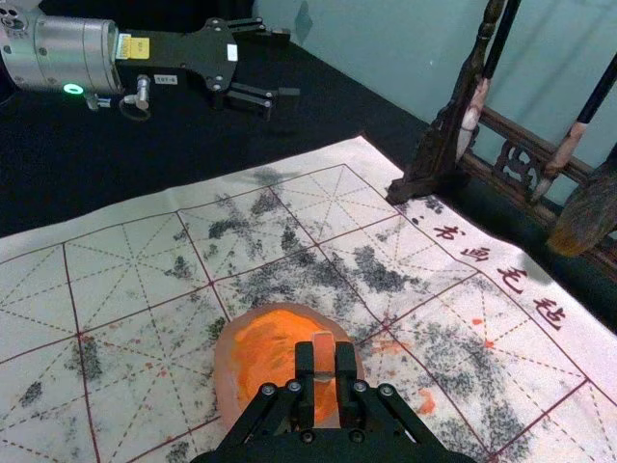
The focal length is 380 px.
Pixel (523, 206) lies at roughly 30 centimeters from the camera.
Between the round dish at pixel (225, 371) and the block at pixel (325, 367), the one that comes first in depth is the block.
In this image, the depth of pixel (57, 363) is roughly 25 centimeters.
The z-distance from the camera to pixel (126, 89) is 31 centimeters.
Looking through the camera, pixel (47, 414) is about 23 centimeters away.
The round dish at pixel (225, 371) and the block at pixel (325, 367) sit about 10 centimeters from each other.
Along the camera's viewing axis, pixel (336, 309) is 29 centimeters out.
